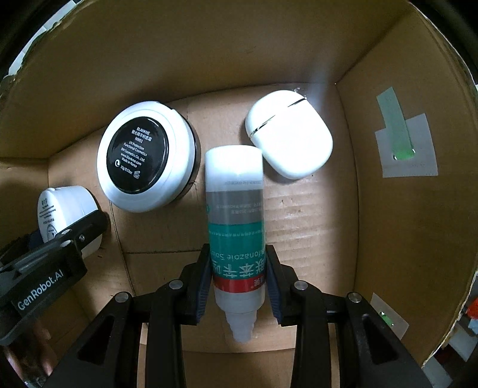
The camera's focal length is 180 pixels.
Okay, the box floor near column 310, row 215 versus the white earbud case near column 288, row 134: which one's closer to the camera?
The white earbud case.
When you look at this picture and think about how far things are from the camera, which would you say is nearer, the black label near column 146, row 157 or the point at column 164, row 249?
the black label near column 146, row 157
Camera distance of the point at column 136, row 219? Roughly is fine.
It's about 13 cm away.
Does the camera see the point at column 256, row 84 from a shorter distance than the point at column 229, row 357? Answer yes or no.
yes
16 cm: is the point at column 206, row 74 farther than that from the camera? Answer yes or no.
no
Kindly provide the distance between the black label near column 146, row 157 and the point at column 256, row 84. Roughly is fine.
Straight line: 9 cm.
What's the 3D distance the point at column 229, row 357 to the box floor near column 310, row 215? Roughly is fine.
Around 16 cm.
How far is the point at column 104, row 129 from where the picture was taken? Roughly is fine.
That's 12 cm.
